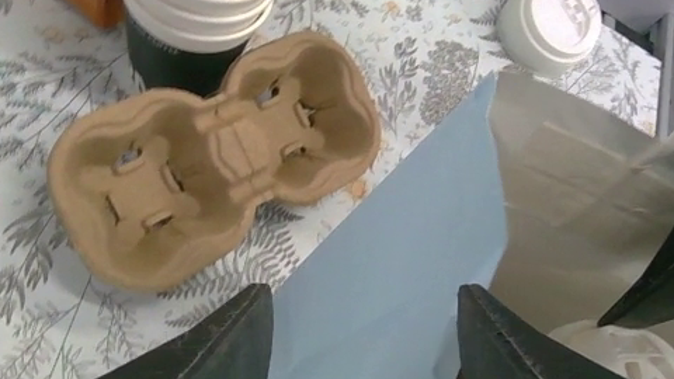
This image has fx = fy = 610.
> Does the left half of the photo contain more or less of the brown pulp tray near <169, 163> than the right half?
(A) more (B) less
A
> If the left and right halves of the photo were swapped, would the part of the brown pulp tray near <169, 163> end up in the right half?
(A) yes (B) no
A
